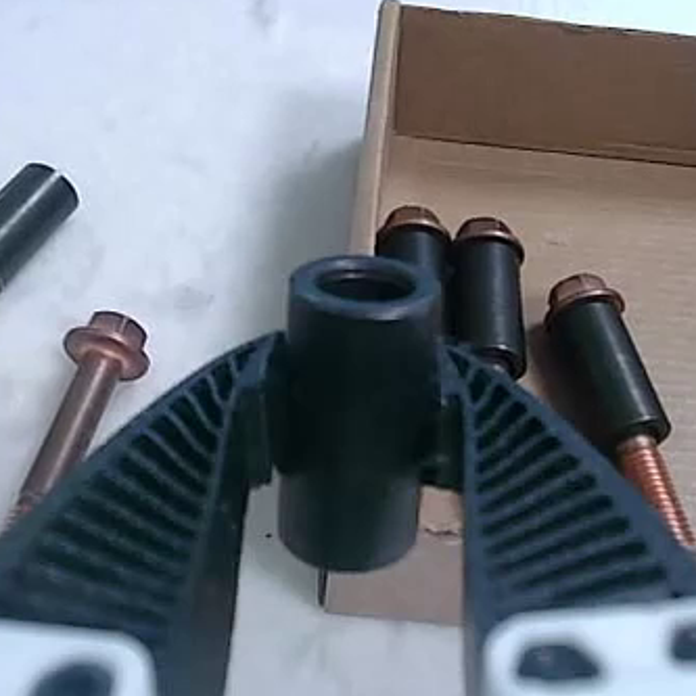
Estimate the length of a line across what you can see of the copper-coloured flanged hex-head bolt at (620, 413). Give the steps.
Physical size: about 1.7 cm
Edge pixels: (600, 423), (657, 398)
Size in pixels = sqrt((657 - 600)^2 + (423 - 398)^2) = 62 px
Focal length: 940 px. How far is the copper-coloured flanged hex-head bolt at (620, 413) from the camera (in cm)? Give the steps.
Distance from the camera = focal length * physical size / size in pixels = 940 * 1.7 / 62 = 25.8 cm
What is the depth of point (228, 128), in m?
0.338
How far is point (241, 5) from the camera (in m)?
0.393
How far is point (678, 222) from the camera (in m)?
0.336
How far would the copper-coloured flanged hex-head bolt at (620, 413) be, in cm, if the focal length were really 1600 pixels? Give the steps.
Distance from the camera = focal length * physical size / size in pixels = 1600 * 1.7 / 62 = 43.9 cm
